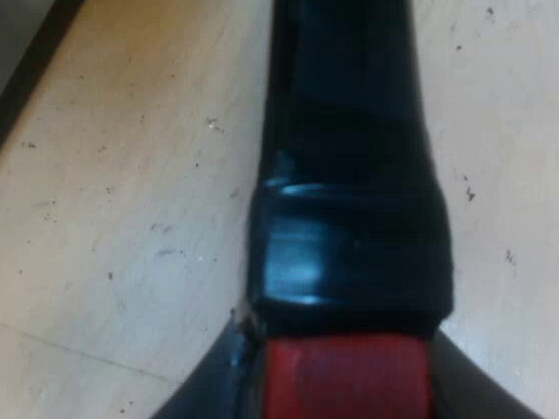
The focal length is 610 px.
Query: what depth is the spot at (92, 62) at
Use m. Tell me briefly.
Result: It's roughly 0.25m from the lens.
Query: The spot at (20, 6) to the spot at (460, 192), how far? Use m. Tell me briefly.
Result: My estimate is 0.17m.
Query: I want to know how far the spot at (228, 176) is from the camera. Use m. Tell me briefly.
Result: The camera is 0.23m from the spot at (228, 176).
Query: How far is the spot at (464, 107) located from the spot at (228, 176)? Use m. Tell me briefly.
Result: Estimated: 0.09m.
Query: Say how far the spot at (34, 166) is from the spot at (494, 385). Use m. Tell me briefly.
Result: approx 0.20m
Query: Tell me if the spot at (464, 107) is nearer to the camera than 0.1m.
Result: no
